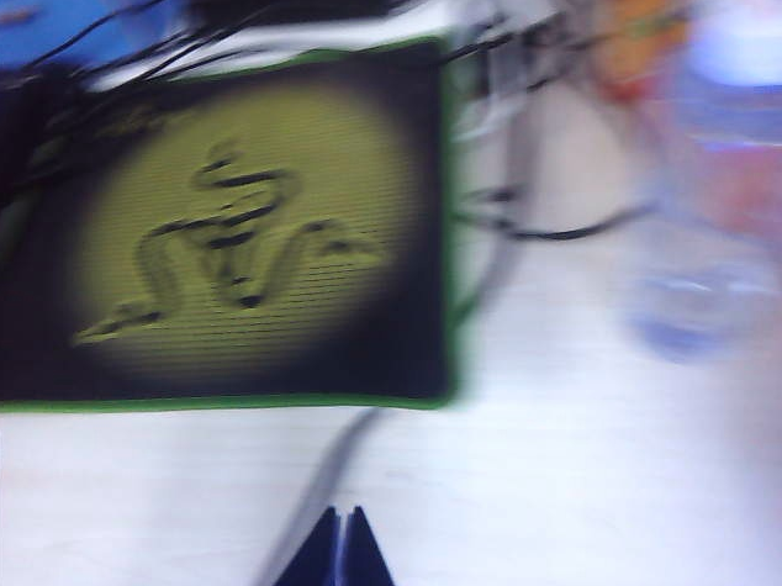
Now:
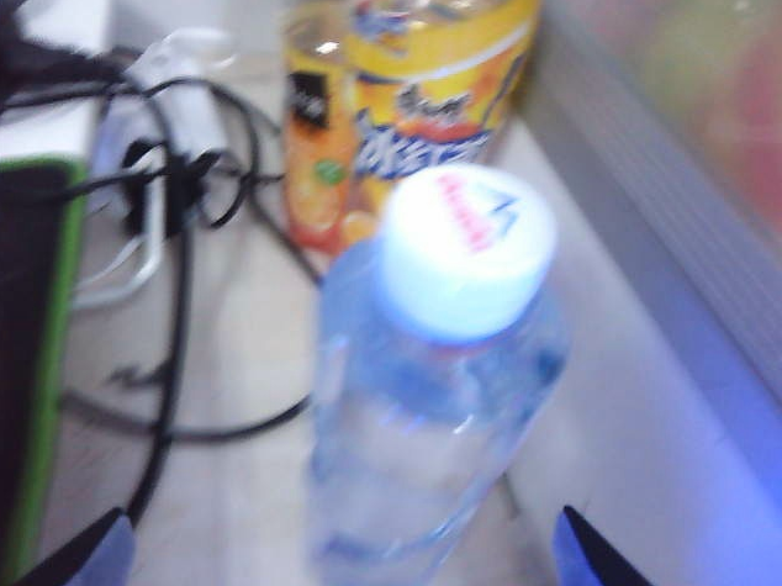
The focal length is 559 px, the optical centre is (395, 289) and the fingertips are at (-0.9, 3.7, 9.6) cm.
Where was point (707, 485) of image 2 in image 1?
out of view
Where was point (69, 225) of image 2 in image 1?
[446, 80]
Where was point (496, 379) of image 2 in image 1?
out of view
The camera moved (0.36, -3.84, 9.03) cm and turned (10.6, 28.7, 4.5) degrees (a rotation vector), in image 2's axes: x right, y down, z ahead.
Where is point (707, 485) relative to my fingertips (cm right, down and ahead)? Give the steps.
Same point in image 1: out of view, so can't triangulate
Estimated depth ~ 14.9 cm
Right of the camera = (x - centre x) * depth / focal length = (707 - 395) * 14.9 / 559 = 8.3 cm
Down from the camera = (y - centre y) * depth / focal length = (485 - 289) * 14.9 / 559 = 5.2 cm
From the fingertips = (right, down, depth) - fingertips = (8.3, 5.2, 14.9) - (-0.9, 3.7, 9.6) = (9.2, 1.5, 5.3) cm
If I closed now, would that point be between the fingertips? no
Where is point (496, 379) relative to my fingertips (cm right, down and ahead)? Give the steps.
Same point in image 1: out of view, so can't triangulate
Estimated depth ~ 11.5 cm
Right of the camera = (x - centre x) * depth / focal length = (496 - 395) * 11.5 / 559 = 2.1 cm
Down from the camera = (y - centre y) * depth / focal length = (379 - 289) * 11.5 / 559 = 1.9 cm
From the fingertips = (right, down, depth) - fingertips = (2.1, 1.9, 11.5) - (-0.9, 3.7, 9.6) = (3.0, -1.8, 1.9) cm
If I closed now, would that point be between the fingertips? no
